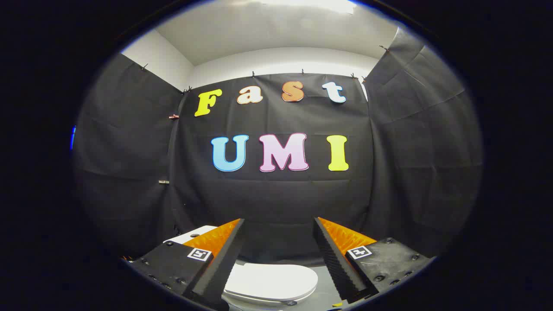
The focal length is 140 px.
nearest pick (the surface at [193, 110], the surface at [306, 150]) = surface at [306, 150]
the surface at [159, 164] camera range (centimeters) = 104.7
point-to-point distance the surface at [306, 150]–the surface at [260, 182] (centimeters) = 45.0
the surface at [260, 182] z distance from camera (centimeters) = 104.7
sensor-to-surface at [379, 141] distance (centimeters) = 102.5
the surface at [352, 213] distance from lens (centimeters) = 95.3
